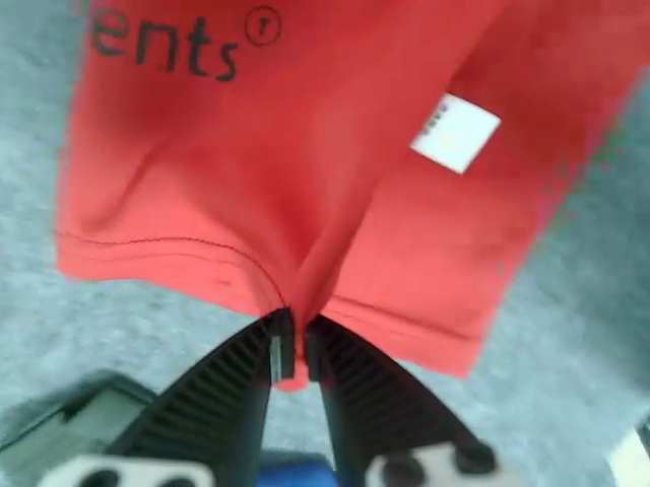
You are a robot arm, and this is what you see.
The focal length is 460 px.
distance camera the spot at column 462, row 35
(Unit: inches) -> approx. 5.8 inches
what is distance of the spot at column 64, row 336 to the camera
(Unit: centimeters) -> approx. 19.2 centimeters
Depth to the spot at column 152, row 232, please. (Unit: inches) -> approx. 6.4 inches
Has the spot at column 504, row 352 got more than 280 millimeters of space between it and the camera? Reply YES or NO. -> NO
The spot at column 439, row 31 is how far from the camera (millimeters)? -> approx. 145 millimeters
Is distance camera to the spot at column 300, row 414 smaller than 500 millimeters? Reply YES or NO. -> YES
